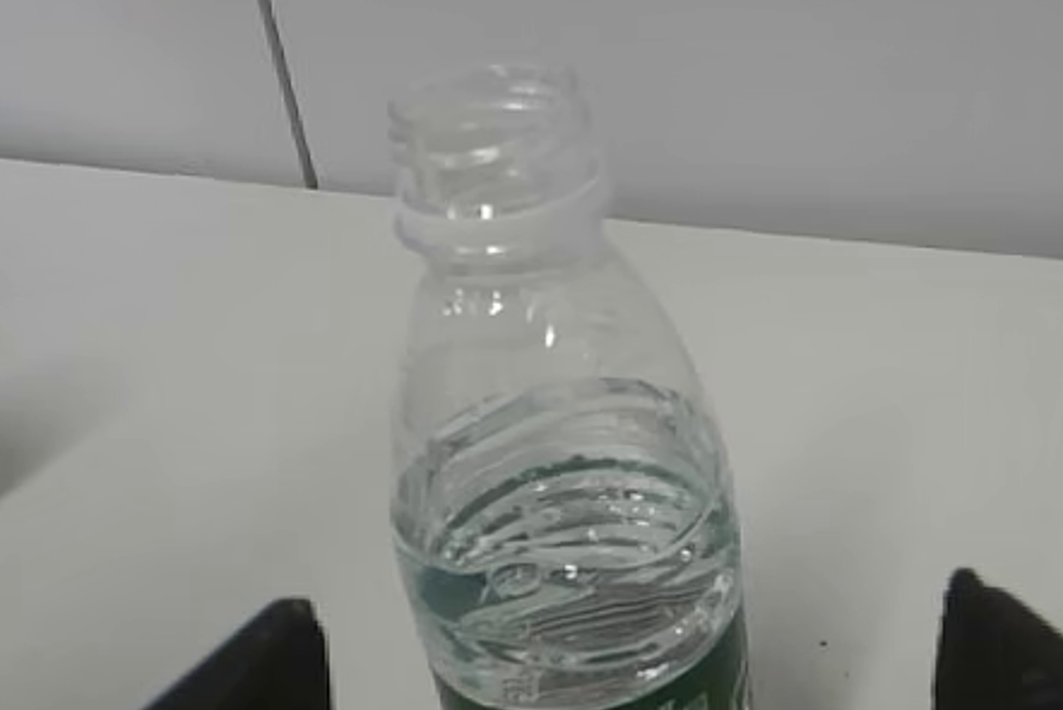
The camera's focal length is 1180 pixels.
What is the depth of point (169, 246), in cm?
58.5
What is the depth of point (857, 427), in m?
0.392
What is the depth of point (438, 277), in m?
0.177
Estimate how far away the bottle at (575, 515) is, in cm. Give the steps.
Real size ≈ 5.9 cm
Edges: (395, 543), (730, 492)
Size in pixels = sqrt((730 - 395)^2 + (543 - 492)^2) = 339 px
Distance = focal length * real size / size in pixels = 1180 * 5.9 / 339 = 20.5 cm
